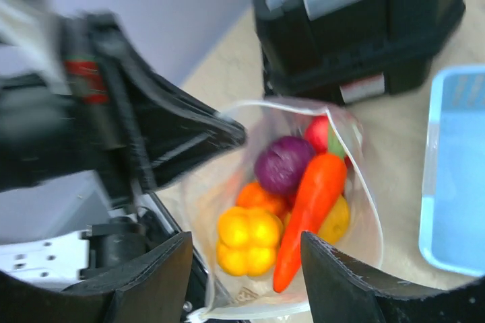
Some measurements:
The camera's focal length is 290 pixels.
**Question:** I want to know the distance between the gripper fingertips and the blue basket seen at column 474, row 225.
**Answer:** ~12.3 inches

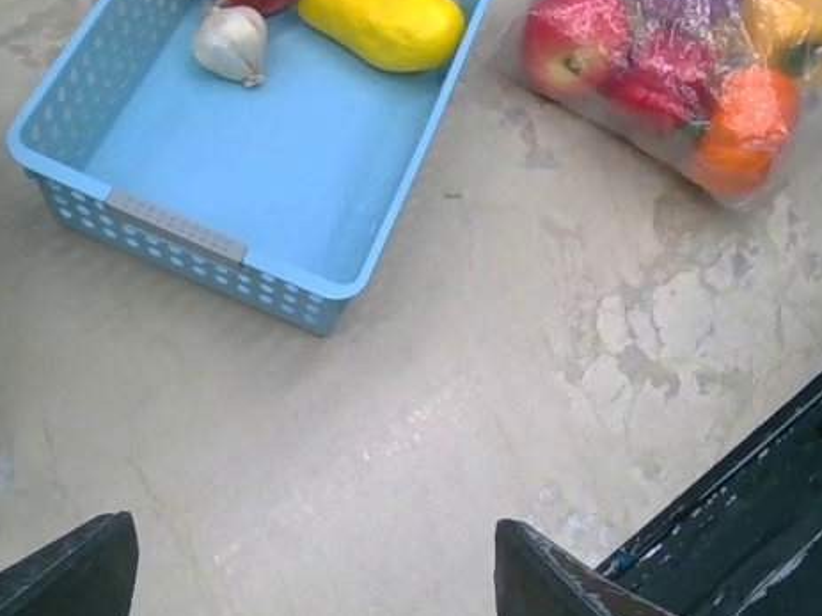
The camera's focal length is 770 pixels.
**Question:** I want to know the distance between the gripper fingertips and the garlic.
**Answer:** ~17.7 inches

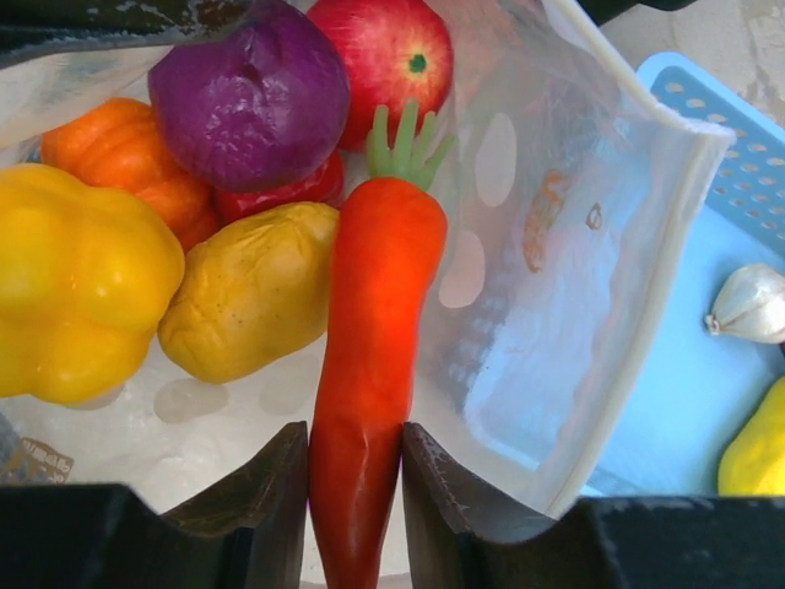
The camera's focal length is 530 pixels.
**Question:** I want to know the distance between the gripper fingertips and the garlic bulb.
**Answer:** ~12.1 inches

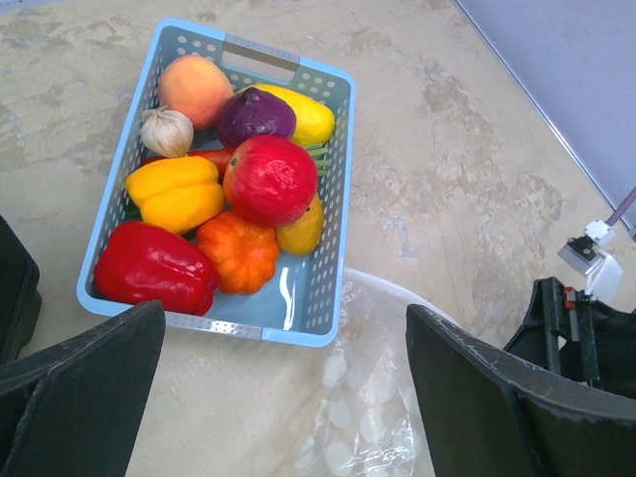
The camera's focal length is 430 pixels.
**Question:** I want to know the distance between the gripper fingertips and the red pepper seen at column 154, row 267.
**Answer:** ~8.3 inches

